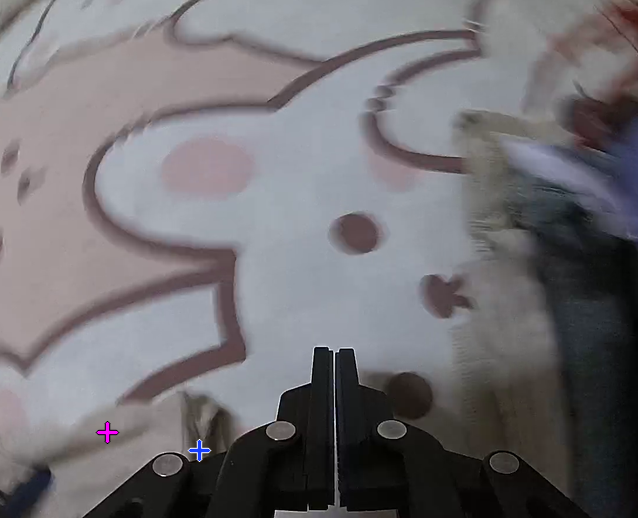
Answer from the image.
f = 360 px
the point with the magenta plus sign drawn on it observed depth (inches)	6
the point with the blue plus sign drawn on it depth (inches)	6
